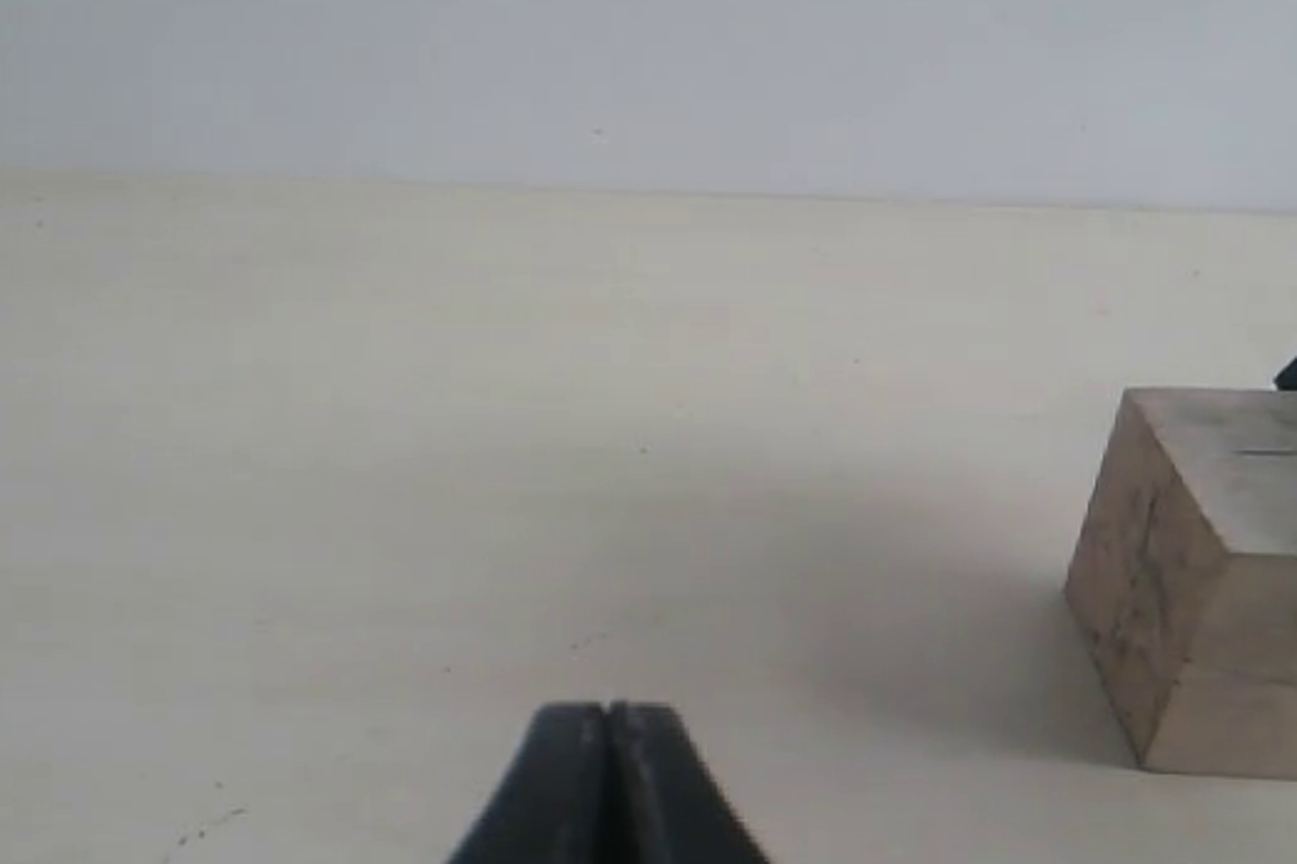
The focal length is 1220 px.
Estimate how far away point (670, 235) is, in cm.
62.8
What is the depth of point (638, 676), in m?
0.367
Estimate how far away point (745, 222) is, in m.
0.639
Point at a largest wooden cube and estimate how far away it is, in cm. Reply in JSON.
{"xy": [1245, 578], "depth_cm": 29.2}
